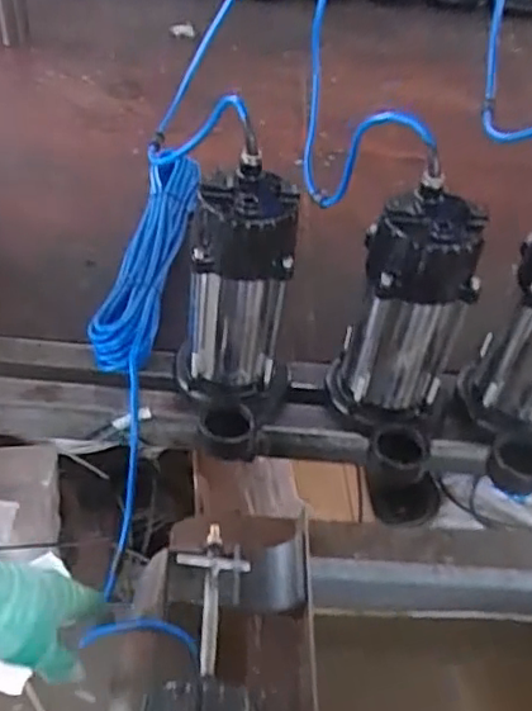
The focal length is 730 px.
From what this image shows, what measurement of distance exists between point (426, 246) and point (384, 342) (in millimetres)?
116

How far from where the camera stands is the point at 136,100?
109.4 cm

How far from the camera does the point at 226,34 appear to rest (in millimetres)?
1193

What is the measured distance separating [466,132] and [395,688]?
2.553 feet

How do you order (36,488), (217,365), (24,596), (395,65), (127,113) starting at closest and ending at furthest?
(24,596) → (217,365) → (127,113) → (395,65) → (36,488)

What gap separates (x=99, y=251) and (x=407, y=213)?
423 mm

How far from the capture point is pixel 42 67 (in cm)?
114.2

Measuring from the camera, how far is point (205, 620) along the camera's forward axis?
1.702 feet

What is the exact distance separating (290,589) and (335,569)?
0.213ft

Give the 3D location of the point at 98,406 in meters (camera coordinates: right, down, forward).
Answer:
(-0.171, 0.052, 0.725)

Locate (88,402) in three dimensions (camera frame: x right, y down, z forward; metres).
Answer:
(-0.182, 0.048, 0.728)

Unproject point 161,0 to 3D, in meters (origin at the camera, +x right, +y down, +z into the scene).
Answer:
(-0.195, -0.652, 1.355)

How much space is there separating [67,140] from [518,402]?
0.787 meters

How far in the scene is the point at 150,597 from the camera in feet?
2.079

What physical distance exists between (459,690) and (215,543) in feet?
1.264

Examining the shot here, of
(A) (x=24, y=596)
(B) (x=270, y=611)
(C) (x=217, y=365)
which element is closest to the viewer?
(A) (x=24, y=596)

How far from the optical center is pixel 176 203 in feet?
2.966

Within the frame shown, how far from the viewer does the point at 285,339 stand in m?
0.810

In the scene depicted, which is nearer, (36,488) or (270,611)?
(270,611)

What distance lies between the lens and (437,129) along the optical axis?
3.722 ft

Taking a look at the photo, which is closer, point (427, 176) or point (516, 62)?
point (427, 176)

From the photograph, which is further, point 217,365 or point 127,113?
point 127,113

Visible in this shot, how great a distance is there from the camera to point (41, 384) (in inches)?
29.40
